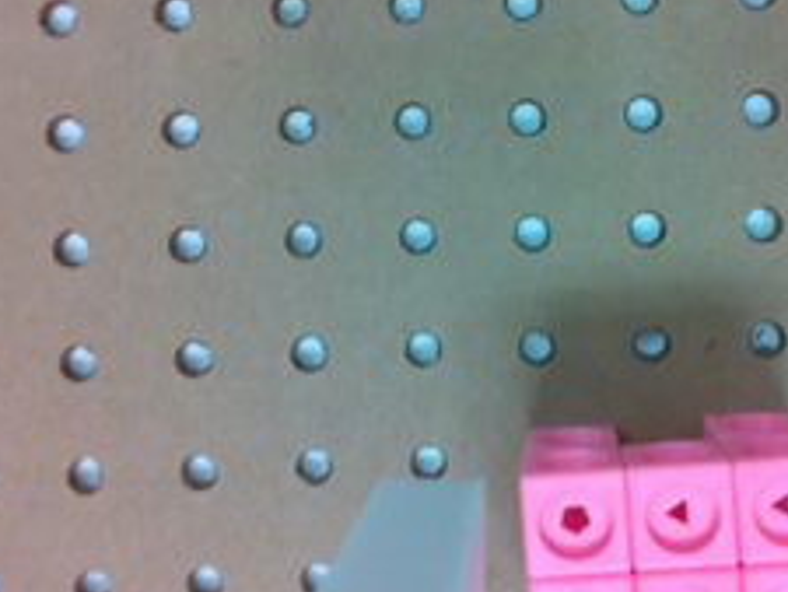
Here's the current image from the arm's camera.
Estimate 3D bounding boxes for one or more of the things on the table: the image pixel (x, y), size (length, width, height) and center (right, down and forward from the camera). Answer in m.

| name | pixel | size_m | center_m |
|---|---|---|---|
| pink toy block | [572, 485] | [0.021, 0.019, 0.039] | [0.036, 0.039, 0.215] |

